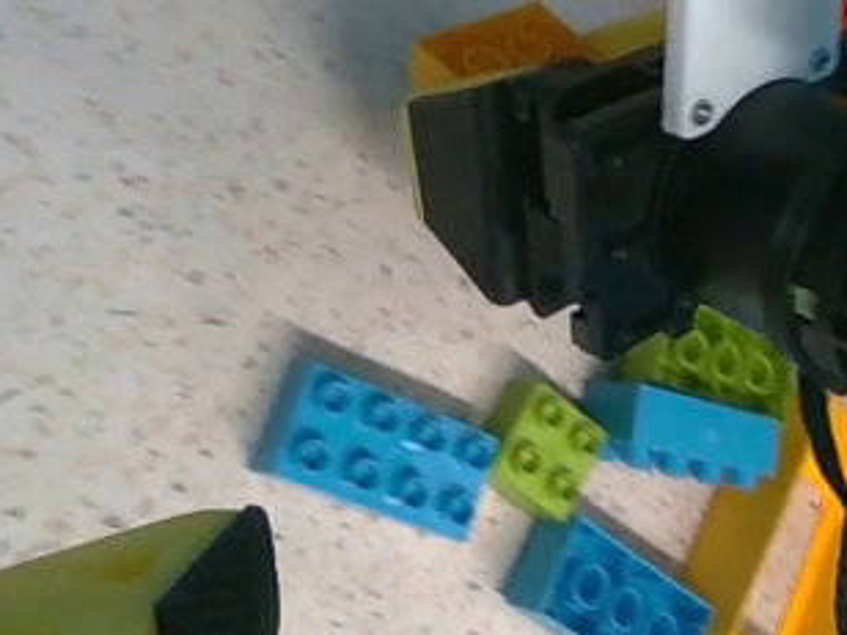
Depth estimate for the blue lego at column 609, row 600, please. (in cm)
33.0cm
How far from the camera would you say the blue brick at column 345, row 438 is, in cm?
29.1cm
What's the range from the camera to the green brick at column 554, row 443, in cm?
32.9cm
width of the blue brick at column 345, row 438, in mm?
31mm
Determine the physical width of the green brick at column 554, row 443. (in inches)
1.3in
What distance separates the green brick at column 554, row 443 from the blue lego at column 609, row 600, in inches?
2.0in
